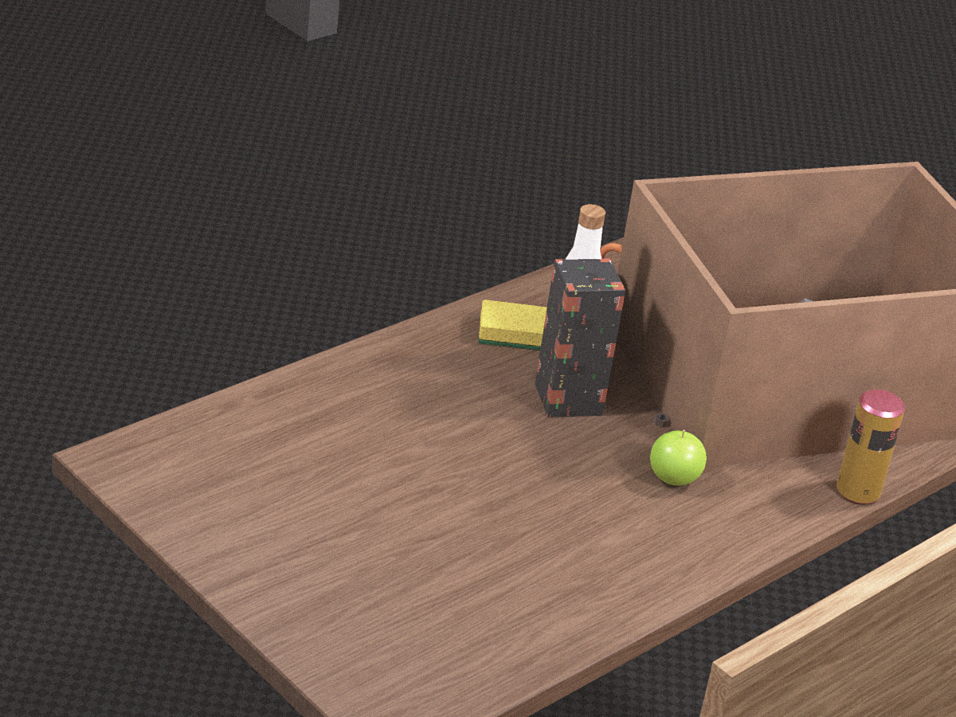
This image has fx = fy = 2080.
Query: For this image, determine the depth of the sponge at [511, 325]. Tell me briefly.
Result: Roughly 8.6 feet from the viewpoint.
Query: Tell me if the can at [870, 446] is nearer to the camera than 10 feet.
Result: Yes.
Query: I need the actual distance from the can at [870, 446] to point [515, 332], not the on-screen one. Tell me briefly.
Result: Roughly 1.6 feet in a straight line.
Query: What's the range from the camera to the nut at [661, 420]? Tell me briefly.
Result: Somewhere near 8.3 feet.
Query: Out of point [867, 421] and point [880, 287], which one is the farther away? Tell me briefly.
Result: Point [880, 287] sits farther back.
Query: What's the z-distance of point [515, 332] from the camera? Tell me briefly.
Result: I'd estimate 8.6 feet.
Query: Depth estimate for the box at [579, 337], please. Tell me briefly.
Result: It's roughly 8.1 feet from the lens.
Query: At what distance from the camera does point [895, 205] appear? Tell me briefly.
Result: 8.9 feet.
